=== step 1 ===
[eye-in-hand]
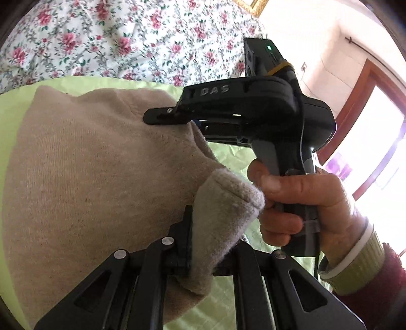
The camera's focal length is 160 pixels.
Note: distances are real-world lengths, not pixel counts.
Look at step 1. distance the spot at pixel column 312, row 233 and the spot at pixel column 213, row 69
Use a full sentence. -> The spot at pixel column 312, row 233 and the spot at pixel column 213, row 69 are 0.533m apart.
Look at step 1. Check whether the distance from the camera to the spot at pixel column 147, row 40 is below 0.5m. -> yes
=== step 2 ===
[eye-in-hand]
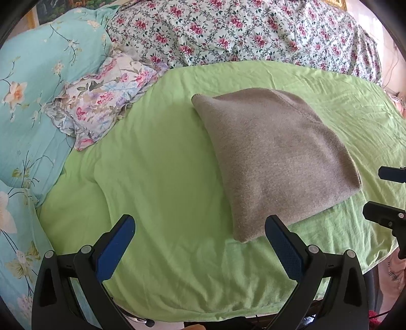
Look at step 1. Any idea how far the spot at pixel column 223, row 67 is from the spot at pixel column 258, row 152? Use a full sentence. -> The actual distance between the spot at pixel column 223, row 67 and the spot at pixel column 258, row 152 is close to 0.497m.
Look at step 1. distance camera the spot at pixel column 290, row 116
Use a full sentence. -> The spot at pixel column 290, row 116 is at a depth of 0.086m.
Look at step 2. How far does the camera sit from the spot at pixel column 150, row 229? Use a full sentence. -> The camera's distance to the spot at pixel column 150, row 229 comes out to 0.215m.
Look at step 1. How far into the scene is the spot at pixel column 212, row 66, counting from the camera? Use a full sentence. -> The camera's distance to the spot at pixel column 212, row 66 comes out to 0.444m.
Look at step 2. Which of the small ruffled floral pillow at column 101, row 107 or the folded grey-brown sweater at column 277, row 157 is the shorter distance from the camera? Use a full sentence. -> When the small ruffled floral pillow at column 101, row 107 and the folded grey-brown sweater at column 277, row 157 are compared by distance to the camera, the closer is the folded grey-brown sweater.
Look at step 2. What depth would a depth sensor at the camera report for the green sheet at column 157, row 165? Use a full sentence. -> Relative to the camera, the green sheet at column 157, row 165 sits at a depth of 0.288m.
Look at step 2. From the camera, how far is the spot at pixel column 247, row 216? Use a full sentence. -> The depth at the spot at pixel column 247, row 216 is 0.164m.
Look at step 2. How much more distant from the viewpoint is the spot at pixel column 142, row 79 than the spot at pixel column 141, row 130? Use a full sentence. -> Along the depth axis, the spot at pixel column 142, row 79 lies beyond the spot at pixel column 141, row 130 by 0.101m.
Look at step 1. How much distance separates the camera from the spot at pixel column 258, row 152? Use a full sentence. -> The camera's distance to the spot at pixel column 258, row 152 comes out to 0.122m.
